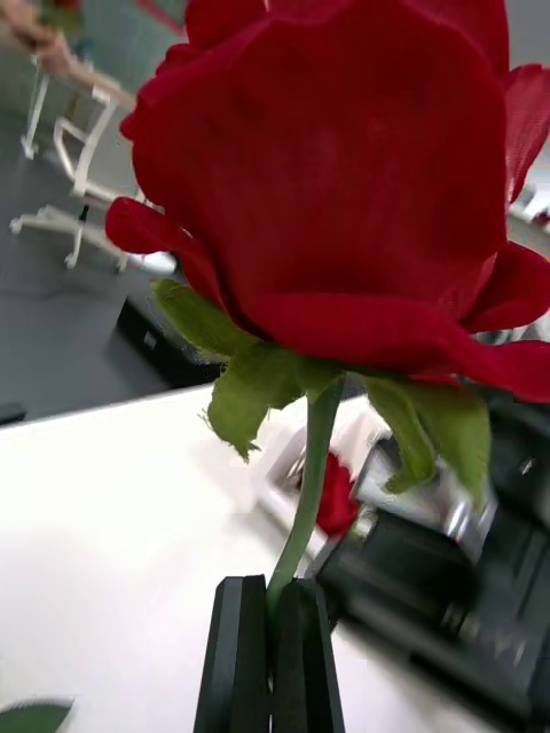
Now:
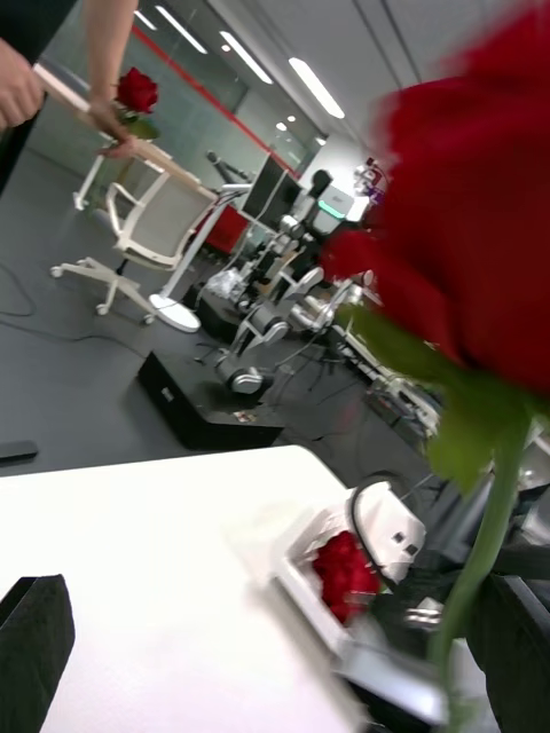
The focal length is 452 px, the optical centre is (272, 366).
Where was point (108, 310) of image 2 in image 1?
[76, 262]
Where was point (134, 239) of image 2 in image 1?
[91, 182]
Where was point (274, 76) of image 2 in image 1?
out of view
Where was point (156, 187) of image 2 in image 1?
[104, 121]
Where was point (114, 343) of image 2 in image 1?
[88, 294]
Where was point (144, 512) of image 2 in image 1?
[117, 455]
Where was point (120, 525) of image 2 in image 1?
[92, 470]
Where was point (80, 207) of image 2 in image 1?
[31, 155]
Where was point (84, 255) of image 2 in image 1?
[43, 204]
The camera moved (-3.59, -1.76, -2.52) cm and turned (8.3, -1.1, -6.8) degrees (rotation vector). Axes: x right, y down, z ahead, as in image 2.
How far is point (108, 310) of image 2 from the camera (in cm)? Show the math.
In image 1: (76, 262)
Lens distortion: small
Corrected for the turn = (76, 262) rotated by (-8.3, 1.1, 6.8) degrees = (100, 309)
Parallax in x = 100 - 108 = -8 px, too small to triangulate
Depth by eye ~ 301.6 cm
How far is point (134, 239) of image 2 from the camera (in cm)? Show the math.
In image 1: (91, 182)
Lens distortion: small
Corrected for the turn = (91, 182) rotated by (-8.3, 1.1, 6.8) degrees = (127, 237)
Parallax in x = 127 - 134 = -7 px, too small to triangulate
Depth by eye ~ 293.7 cm
